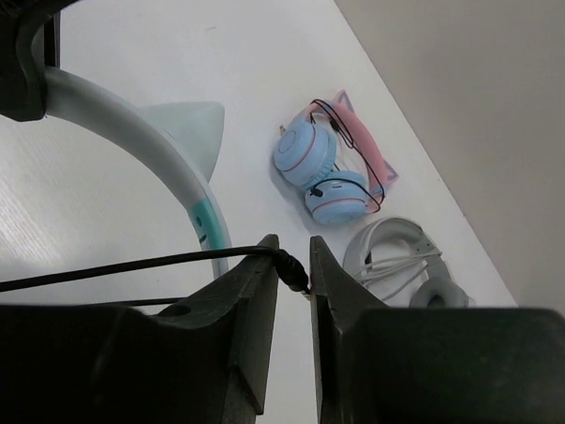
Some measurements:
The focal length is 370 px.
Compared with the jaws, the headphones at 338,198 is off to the right.
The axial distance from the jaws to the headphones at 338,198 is 20.2 centimetres.
